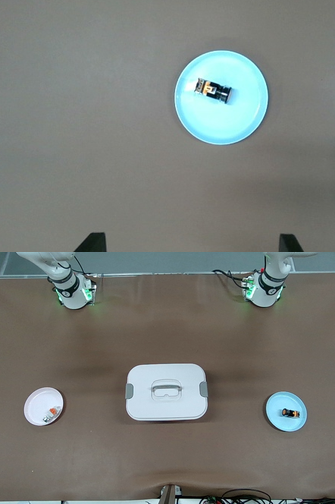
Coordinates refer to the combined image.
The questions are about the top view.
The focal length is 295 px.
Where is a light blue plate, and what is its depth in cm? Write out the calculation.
Location: (232, 125)
Edge pixels: (221, 50), (221, 145)
Size in pixels = 145 − 50 = 95 px
True size ≈ 18.8 cm
Depth = focal length × true size ÷ size in pixels = 295 × 18.8 ÷ 95 = 58.4 cm
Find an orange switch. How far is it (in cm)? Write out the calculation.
Location: (214, 91)
Edge pixels: (196, 85), (229, 95)
Size in pixels = √((229 − 196)² + (95 − 85)²) = 34 px
True size ≈ 6.7 cm
Depth = focal length × true size ÷ size in pixels = 295 × 6.7 ÷ 34 = 58.1 cm
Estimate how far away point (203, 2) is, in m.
0.584
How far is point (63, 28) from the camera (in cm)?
59.9
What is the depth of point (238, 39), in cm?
58.9
